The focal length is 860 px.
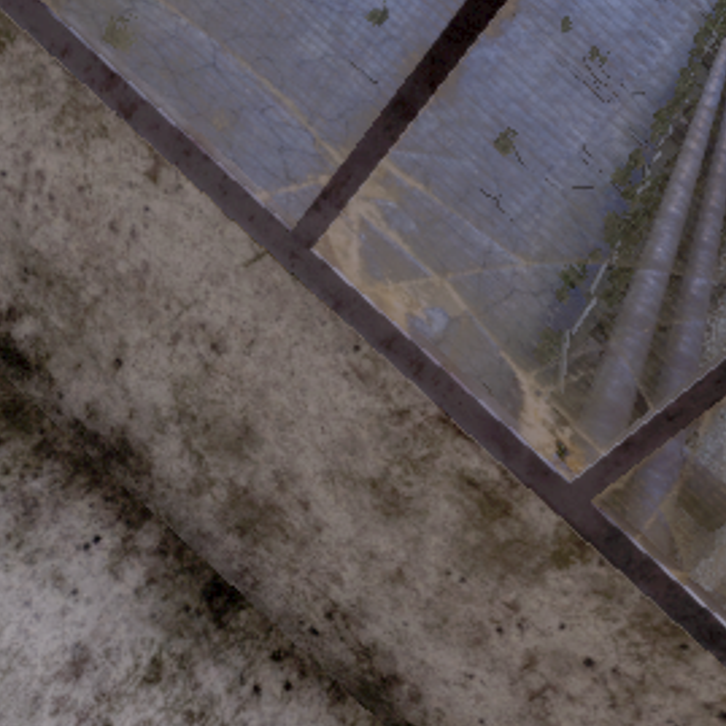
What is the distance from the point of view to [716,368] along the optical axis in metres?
1.42

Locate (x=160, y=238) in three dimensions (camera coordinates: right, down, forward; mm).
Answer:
(-404, -265, 1796)

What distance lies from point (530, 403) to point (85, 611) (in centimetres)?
962

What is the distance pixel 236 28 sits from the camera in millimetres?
13259

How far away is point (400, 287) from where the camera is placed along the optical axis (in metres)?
11.6

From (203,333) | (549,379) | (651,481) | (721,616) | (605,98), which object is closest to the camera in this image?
(721,616)

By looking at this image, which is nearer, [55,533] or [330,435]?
[330,435]

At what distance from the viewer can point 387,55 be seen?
15.7 metres

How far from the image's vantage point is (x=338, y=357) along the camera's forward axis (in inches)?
68.9

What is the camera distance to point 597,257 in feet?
50.0

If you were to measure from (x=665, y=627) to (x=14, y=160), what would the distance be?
1621 millimetres

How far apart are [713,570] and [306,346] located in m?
9.04

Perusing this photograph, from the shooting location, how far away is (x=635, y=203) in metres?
17.9

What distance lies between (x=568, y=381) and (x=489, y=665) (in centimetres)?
1083

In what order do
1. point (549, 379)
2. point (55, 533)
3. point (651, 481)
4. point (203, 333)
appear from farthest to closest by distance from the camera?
point (549, 379)
point (651, 481)
point (55, 533)
point (203, 333)

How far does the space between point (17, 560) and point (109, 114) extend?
0.95 metres

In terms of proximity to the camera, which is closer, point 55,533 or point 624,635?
point 624,635

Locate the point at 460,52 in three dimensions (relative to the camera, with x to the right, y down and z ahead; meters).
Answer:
(0.16, -0.51, 1.34)

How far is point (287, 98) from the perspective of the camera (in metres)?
12.8

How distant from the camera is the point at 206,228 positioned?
1732 mm

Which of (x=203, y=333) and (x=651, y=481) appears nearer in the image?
(x=203, y=333)

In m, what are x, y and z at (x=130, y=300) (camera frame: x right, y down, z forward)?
(-0.48, -0.15, 1.91)

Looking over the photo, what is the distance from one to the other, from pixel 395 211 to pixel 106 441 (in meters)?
10.8
